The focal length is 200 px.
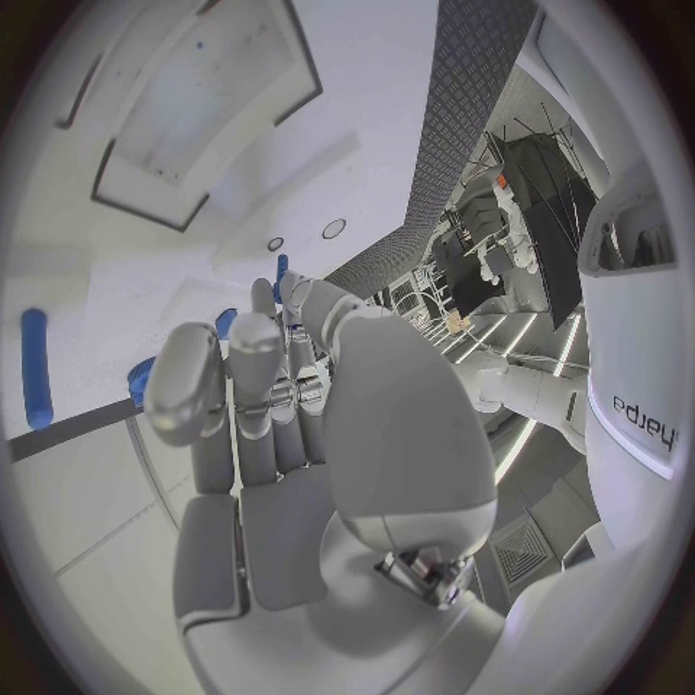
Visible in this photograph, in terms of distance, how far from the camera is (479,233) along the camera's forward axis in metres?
1.291

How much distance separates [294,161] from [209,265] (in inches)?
2.97

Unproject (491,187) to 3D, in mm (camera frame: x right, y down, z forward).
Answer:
(1163, -983, 1041)

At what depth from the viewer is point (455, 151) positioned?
12.7cm

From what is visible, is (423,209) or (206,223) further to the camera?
(423,209)

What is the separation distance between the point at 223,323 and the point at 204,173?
136 mm

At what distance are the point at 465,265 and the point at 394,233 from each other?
264.3cm

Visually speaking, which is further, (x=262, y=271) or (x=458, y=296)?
(x=458, y=296)

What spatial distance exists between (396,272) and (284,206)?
1.417ft

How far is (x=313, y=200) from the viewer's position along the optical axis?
112mm

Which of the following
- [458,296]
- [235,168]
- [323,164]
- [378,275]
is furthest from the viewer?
[458,296]

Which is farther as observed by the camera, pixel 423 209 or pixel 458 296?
pixel 458 296

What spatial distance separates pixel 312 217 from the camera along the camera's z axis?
12.8 cm

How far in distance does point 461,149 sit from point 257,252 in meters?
0.198

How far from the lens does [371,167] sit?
0.368 feet

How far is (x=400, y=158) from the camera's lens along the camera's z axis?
116 millimetres

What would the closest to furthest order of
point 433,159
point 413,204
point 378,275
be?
point 433,159 < point 413,204 < point 378,275

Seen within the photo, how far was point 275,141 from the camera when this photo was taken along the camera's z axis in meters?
0.064

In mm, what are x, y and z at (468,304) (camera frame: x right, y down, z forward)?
(1857, -485, 2462)

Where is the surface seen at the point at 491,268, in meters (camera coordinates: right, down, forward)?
(1.827, -0.756, 1.876)

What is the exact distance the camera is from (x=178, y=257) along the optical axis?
0.083 metres

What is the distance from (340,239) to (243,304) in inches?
4.30

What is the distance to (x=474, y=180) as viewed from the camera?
1003mm
